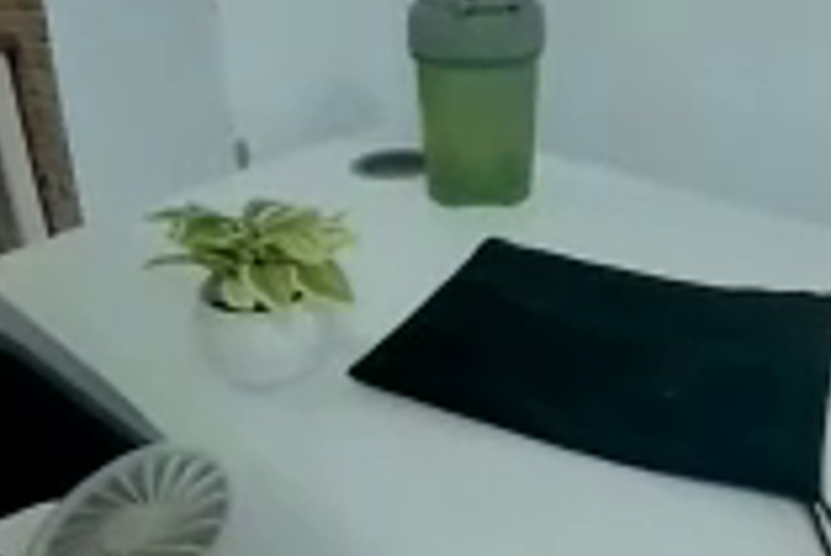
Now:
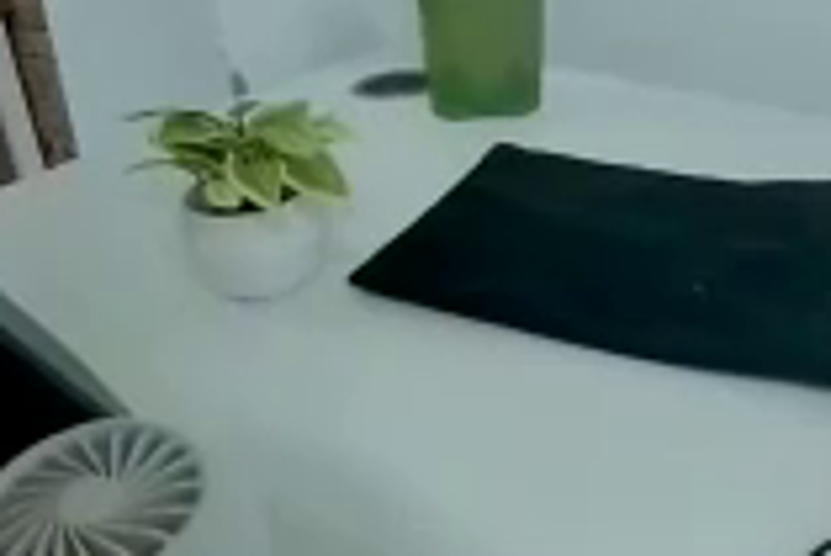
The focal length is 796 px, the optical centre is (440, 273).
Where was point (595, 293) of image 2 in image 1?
[573, 395]
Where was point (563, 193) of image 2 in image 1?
[548, 290]
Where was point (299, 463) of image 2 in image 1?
[304, 546]
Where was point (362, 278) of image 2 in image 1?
[362, 370]
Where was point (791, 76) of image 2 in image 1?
[767, 174]
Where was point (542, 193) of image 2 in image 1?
[528, 289]
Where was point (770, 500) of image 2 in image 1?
out of view
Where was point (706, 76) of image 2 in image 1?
[687, 169]
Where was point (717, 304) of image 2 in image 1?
[683, 410]
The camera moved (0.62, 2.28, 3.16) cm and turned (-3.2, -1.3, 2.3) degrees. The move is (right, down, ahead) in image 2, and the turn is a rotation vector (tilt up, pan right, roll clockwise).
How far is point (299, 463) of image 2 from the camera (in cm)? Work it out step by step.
Same point in image 1: (304, 546)
Lens distortion: too large to triangulate
Estimated depth ≈ 24.3 cm
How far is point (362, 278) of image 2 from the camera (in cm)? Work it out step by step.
Same point in image 1: (362, 370)
Lens distortion: small
Without the rotation = (362, 370) rotated by (3.2, 1.3, -2.3) degrees = (384, 328)
Disparity in y = 328 − 278 = 50 px
Pixels from centre = 328 − 273 = 55 px
Depth = (focal length × move down − pixels from centre × move ahead) / disparity = (796 × 2.28 − 55 × 3.16) / 50 = (1814.88 − 173.8) / 50 = 1641.08 / 50 = 32.8 cm
